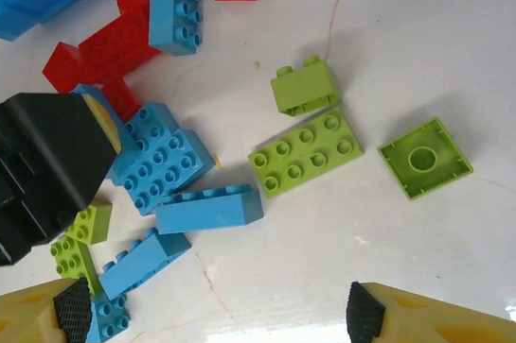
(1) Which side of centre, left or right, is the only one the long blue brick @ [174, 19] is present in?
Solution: left
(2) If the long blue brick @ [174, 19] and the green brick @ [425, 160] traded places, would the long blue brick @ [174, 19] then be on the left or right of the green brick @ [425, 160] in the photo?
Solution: right
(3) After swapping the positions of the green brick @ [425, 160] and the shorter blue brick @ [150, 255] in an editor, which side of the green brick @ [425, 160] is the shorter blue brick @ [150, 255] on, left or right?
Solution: right
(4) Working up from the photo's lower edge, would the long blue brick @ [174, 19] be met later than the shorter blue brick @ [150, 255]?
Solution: yes
